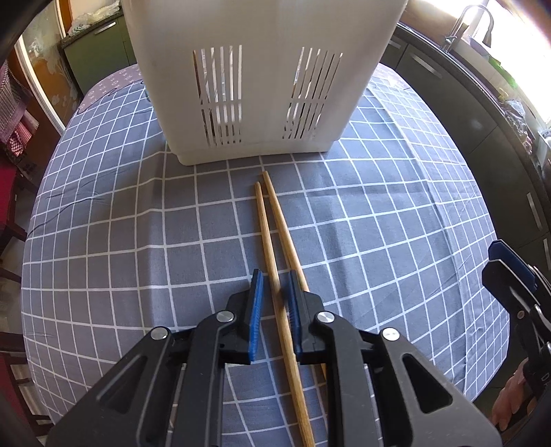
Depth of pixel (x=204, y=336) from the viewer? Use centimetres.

6.7 cm from the camera.

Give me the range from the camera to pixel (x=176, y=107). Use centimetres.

Somewhere near 9.8 cm.

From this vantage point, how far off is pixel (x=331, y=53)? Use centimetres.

Its depth is about 8.1 cm.

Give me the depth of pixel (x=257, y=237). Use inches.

Looks like 5.5 in.

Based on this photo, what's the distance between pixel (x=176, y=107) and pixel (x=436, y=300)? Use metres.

Roughly 0.238 m.

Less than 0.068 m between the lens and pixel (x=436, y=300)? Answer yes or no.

No

